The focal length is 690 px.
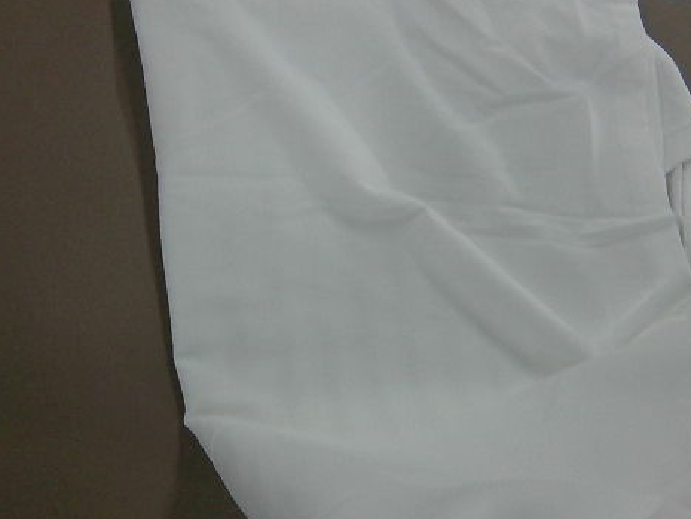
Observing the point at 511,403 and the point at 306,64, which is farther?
the point at 306,64

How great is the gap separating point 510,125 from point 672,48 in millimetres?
145

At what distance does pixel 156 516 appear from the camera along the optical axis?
342 mm

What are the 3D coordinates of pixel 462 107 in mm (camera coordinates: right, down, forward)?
(72, -93, 425)

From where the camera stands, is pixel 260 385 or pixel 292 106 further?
pixel 292 106

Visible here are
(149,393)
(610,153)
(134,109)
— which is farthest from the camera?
(610,153)

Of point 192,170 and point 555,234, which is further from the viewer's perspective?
point 555,234

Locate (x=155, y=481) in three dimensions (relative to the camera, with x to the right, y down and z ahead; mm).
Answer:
(-95, 111, 346)

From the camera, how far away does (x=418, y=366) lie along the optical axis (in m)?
0.377

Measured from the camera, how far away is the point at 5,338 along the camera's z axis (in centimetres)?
35.1

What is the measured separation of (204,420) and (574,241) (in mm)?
238

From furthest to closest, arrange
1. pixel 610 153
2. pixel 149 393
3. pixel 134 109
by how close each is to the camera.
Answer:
pixel 610 153 > pixel 134 109 > pixel 149 393

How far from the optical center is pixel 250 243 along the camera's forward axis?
37.4cm

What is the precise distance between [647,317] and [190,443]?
0.272 m

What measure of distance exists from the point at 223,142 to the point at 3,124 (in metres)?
0.117

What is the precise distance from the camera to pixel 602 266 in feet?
1.358

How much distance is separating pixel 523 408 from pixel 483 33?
234 mm

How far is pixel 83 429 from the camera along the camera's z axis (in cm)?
34.7

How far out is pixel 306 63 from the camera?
0.409m

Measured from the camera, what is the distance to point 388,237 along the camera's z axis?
391 millimetres

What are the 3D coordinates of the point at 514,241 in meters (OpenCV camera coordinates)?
(0.100, -0.011, 0.407)

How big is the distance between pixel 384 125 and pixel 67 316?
8.04 inches

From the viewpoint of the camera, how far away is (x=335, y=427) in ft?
1.169
